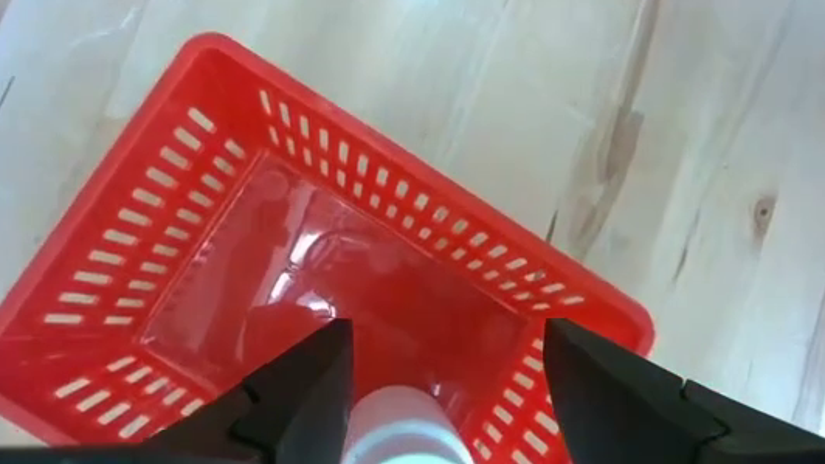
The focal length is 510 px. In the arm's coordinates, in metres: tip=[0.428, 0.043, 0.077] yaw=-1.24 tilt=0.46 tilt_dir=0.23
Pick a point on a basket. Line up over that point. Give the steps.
Basket: pixel (258, 224)
Where the gripper would land: (431, 330)
Error right in the image ~ -0.064 m
Error up in the image ~ 0.039 m
Image right, in the arm's axes = (cos(yaw), sin(yaw)) = (cos(-1.24), sin(-1.24)) = (0.325, -0.946)
Image up, in the arm's axes = (-sin(yaw), cos(yaw)) = (0.946, 0.325)
Move = error right * image right + error up * image up = -0.064 * (0.325, -0.946) + 0.039 * (0.946, 0.325) = (0.016, 0.073) m
Target = tip + move = (0.428, 0.043) + (0.016, 0.073) = (0.444, 0.116) m
Length of the move = sqrt(0.016**2 + 0.073**2) = 0.075 m
Lined up already (within 0.02 m)? 0.075 >= 0.02, so no
